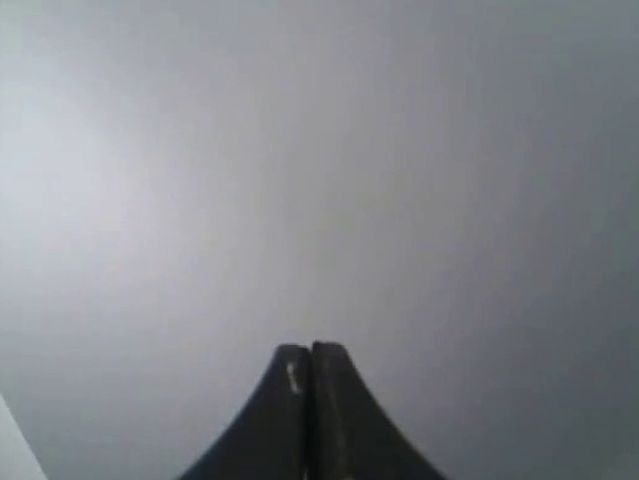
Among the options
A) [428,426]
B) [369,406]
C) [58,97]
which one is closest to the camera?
[369,406]

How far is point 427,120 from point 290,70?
0.145 meters

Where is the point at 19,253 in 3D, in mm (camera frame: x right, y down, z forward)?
(-296, 13, 599)

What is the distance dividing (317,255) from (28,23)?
0.349 metres

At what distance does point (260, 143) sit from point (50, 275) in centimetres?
24.7

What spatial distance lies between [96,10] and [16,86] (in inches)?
4.09

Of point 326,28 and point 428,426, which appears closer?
point 326,28

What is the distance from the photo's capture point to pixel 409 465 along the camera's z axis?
77mm

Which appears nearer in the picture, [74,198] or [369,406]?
[369,406]

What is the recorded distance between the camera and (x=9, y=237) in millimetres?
595

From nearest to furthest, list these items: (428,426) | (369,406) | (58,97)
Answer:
(369,406), (58,97), (428,426)

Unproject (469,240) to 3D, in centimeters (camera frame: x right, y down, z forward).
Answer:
(15.6, 0.0, 63.2)

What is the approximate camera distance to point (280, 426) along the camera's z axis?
0.085 m

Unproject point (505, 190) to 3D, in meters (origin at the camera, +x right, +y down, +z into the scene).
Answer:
(0.192, -0.051, 0.624)

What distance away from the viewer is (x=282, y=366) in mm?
104

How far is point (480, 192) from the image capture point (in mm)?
622

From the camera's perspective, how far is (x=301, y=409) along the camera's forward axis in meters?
0.090

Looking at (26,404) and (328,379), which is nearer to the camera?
(328,379)

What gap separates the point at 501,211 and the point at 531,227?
0.038 m

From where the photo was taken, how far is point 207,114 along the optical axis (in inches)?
22.91

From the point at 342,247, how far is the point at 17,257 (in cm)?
32.3

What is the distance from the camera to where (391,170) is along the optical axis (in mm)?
610

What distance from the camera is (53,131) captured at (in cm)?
57.6
